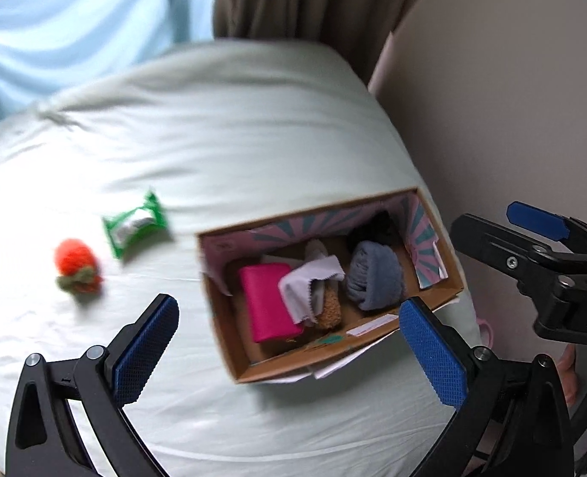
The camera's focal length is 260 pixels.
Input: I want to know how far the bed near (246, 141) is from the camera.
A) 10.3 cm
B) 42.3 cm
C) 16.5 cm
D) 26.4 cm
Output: B
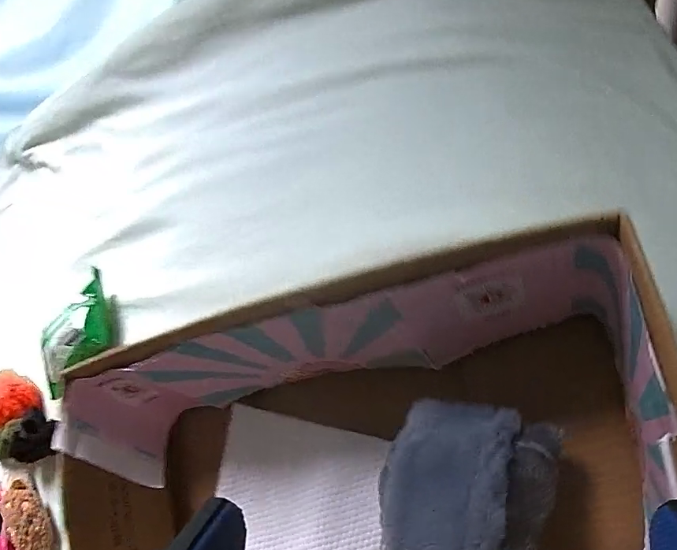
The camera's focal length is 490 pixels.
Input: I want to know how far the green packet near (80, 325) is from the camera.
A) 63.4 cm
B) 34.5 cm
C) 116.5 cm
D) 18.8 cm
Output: B
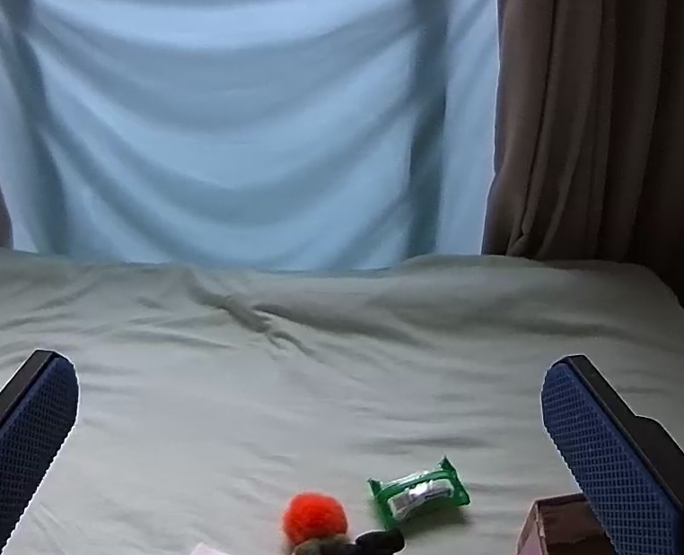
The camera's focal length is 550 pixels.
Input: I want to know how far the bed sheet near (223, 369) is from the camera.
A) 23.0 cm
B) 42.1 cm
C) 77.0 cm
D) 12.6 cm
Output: C
